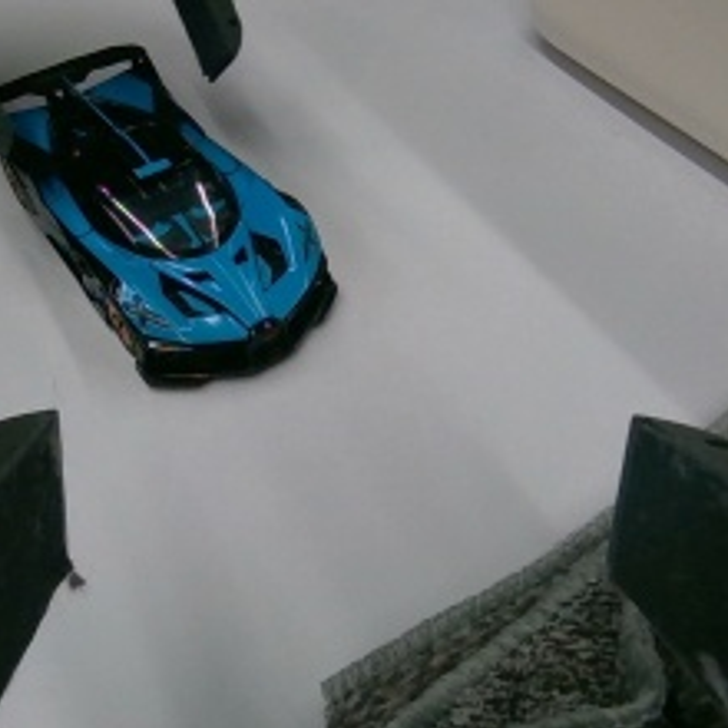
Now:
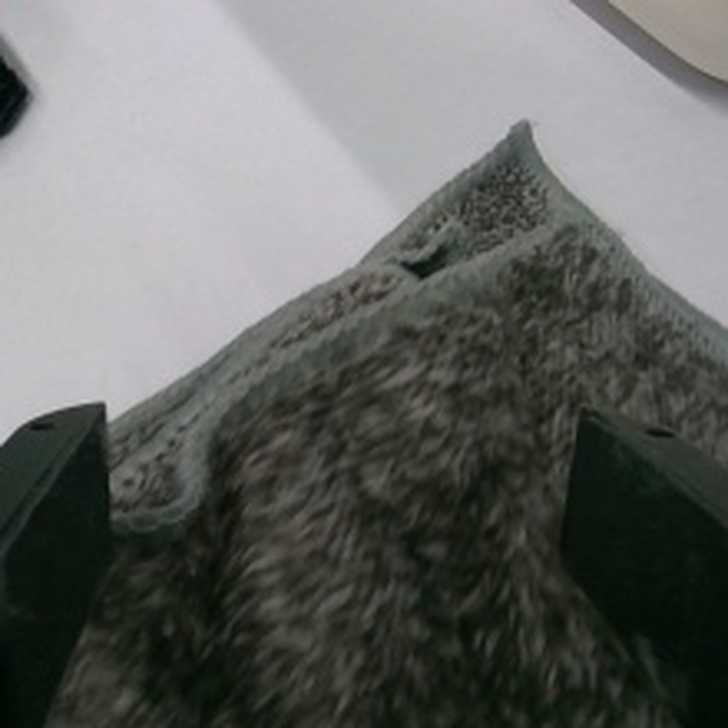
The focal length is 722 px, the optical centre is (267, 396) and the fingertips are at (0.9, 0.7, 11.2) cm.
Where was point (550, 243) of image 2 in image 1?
out of view
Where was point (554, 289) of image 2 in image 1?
out of view
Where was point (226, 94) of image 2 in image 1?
[510, 302]
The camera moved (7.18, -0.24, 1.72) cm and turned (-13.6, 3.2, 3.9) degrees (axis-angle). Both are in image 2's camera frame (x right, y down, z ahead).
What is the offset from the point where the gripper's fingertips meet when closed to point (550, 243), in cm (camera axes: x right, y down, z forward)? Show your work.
Match in image 1: out of view, so can't triangulate
Depth ≈ 15.6 cm
Right of the camera = (x - centre x) * depth / focal length = (550 - 267) * 15.6 / 722 = 6.1 cm
Down from the camera = (y - centre y) * depth / focal length = (243 - 396) * 15.6 / 722 = -3.3 cm
Offset = (right, down, depth) - fingertips = (6.1, -3.3, 15.6) - (0.9, 0.7, 11.2) = (5.2, -4.0, 4.4) cm
Between the fingers? no
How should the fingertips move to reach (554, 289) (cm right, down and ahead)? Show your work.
Match in image 1: out of view, so can't triangulate
Depth ≈ 15.2 cm
Right of the camera = (x - centre x) * depth / focal length = (554 - 267) * 15.2 / 722 = 6.0 cm
Down from the camera = (y - centre y) * depth / focal length = (289 - 396) * 15.2 / 722 = -2.3 cm
Offset = (right, down, depth) - fingertips = (6.0, -2.3, 15.2) - (0.9, 0.7, 11.2) = (5.1, -3.0, 4.0) cm
Between the fingers? no
